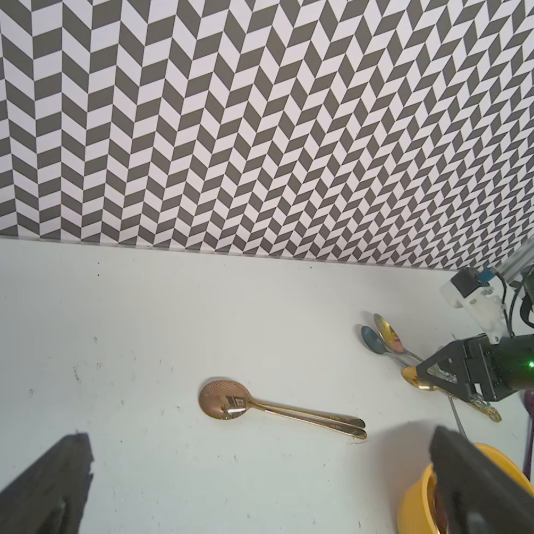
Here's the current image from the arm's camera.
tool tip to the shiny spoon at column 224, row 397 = 34 cm.
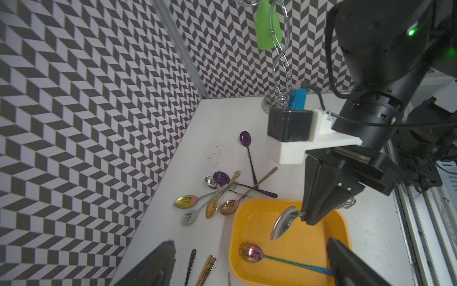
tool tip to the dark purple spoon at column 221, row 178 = 42 cm.
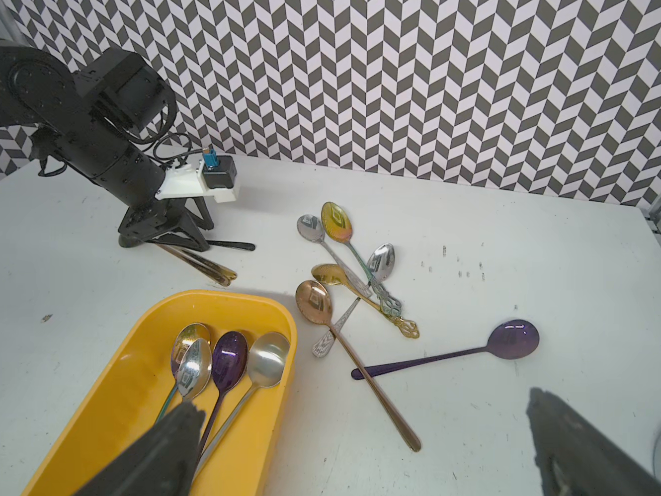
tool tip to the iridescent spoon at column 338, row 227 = 40 cm.
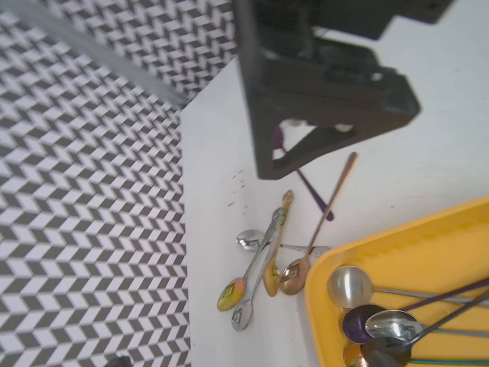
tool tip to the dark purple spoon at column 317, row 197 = 31 cm.
